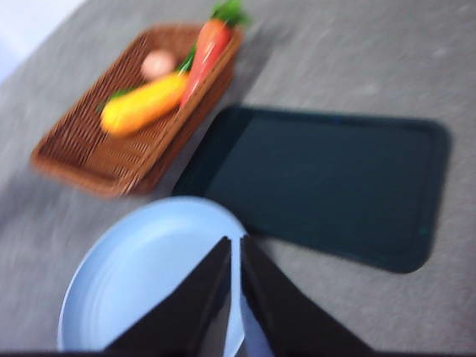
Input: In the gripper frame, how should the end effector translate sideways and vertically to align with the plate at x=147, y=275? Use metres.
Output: You'd move 0.09 metres to the left and 0.18 metres down.
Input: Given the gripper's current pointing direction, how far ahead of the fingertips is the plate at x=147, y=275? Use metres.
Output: Around 0.21 metres to go.
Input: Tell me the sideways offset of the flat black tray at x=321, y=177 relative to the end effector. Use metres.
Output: About 0.09 metres to the right.
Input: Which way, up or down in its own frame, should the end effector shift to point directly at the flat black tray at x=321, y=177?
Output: It's down.
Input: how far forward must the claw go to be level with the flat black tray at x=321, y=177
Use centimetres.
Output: Something like 24 centimetres.
